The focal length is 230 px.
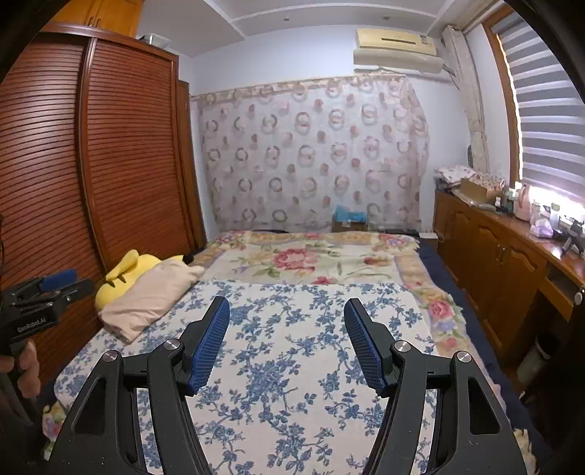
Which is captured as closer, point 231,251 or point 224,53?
point 231,251

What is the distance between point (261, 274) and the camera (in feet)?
3.69

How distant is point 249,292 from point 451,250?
6.004ft

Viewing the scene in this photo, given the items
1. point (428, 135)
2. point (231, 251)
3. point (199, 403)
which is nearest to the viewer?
point (199, 403)

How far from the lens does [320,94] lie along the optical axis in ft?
5.77

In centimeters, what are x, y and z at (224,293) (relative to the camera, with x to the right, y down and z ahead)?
(-14.5, 12.1, 51.0)

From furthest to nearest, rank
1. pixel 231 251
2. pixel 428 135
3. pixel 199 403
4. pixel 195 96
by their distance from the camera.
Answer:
pixel 195 96 → pixel 428 135 → pixel 231 251 → pixel 199 403

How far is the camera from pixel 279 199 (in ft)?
7.26

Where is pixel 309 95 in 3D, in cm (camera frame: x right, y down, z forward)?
(22.1, -137.1, 178.4)

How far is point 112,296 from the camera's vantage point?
2.152 ft

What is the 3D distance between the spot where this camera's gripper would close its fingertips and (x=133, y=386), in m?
0.10

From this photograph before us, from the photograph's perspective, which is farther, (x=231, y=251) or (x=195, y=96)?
(x=195, y=96)

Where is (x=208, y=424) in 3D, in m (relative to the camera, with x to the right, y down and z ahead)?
(-0.100, 0.236, 0.207)

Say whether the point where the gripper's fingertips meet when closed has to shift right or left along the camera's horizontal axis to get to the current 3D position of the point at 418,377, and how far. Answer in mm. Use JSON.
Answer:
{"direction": "right", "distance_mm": 43}

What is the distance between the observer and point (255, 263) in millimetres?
1246

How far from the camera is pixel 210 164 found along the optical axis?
2.21 meters

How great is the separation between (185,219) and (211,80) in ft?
5.47

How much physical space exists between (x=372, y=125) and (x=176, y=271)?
6.572 ft

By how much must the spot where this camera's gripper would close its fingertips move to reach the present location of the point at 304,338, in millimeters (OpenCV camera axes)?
(30, 128, 231)

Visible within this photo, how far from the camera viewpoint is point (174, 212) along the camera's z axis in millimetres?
1286

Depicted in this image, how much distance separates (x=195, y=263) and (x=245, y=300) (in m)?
0.77

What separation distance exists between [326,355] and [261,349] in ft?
0.35

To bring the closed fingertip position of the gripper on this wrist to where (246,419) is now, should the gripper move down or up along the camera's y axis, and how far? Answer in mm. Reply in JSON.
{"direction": "down", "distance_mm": 190}

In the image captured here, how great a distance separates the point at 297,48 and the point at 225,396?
8.266ft

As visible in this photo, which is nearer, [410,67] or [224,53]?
[410,67]

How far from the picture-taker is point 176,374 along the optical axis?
0.06 metres

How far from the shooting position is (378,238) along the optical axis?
4.616 feet
